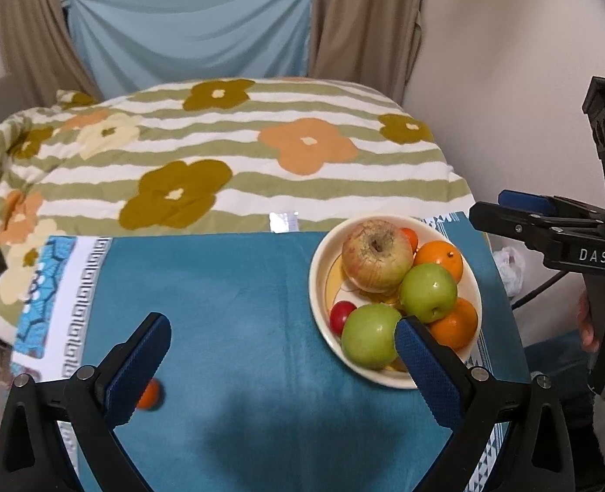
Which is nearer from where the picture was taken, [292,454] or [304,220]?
[292,454]

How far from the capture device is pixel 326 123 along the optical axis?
2.673 ft

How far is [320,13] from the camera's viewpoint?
0.91m

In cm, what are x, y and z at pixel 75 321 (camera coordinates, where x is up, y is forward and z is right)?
(-8.9, 21.5, -25.5)

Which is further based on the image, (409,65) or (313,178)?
(409,65)

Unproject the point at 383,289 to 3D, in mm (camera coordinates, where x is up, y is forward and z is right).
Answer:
(-42, 247, 78)

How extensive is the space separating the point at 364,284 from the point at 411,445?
0.17m

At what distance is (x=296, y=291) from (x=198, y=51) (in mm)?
1387

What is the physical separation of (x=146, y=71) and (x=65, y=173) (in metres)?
0.82

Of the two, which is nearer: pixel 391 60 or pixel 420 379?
pixel 420 379

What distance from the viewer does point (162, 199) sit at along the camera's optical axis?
580 mm

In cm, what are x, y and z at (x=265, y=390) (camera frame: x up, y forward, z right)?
(-13.0, 21.6, -3.1)

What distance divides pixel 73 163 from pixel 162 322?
3.069ft

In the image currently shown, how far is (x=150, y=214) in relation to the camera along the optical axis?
549 mm

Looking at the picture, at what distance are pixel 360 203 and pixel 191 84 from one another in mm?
891

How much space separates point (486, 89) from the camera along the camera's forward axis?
66.7 cm

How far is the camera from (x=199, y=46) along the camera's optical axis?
1012 millimetres

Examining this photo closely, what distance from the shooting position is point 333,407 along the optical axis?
0.693ft

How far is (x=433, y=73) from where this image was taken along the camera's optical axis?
2.992 feet

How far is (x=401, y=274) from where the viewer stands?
23.6 centimetres

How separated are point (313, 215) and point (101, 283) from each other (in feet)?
1.49

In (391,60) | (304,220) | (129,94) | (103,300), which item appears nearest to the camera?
(103,300)

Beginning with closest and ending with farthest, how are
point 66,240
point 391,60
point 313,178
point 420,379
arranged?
point 420,379
point 66,240
point 313,178
point 391,60
